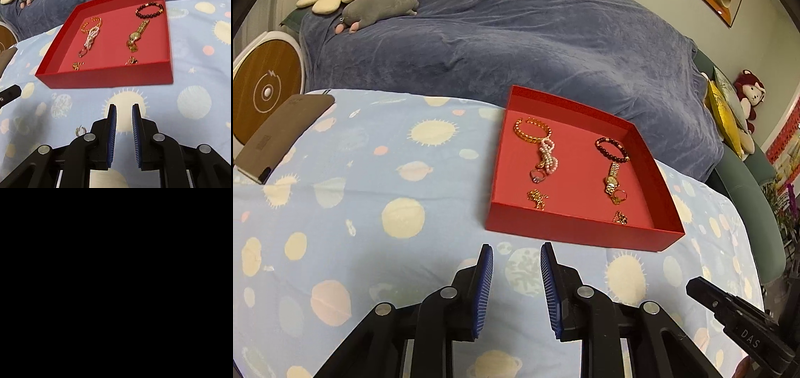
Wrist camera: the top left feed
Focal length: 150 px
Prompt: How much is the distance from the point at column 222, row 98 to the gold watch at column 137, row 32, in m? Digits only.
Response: 0.193

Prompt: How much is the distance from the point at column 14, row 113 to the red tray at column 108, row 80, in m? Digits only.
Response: 0.261

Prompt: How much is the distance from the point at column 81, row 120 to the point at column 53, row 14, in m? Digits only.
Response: 0.904

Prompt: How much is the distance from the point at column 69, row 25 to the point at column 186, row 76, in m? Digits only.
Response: 0.300

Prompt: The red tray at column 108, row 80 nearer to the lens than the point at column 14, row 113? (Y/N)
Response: Y

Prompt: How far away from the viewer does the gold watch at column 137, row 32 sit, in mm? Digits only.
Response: 268

